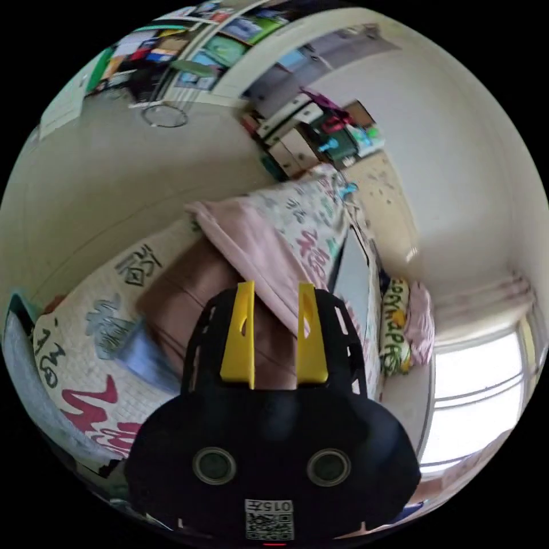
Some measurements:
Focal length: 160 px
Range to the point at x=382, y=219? 136.4 cm
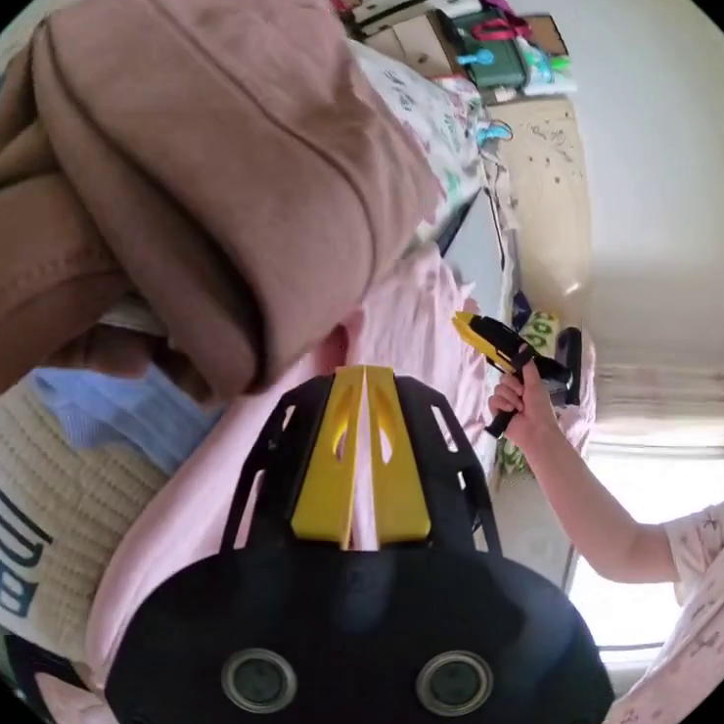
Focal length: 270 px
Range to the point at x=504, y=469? 143.1 cm
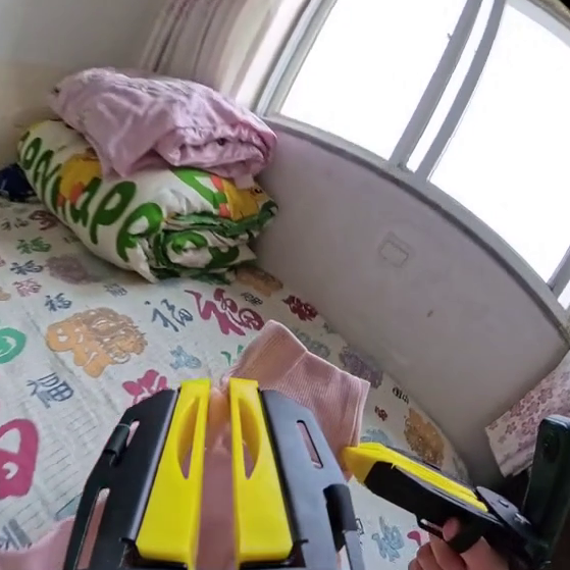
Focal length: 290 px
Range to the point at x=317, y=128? 104.6 cm
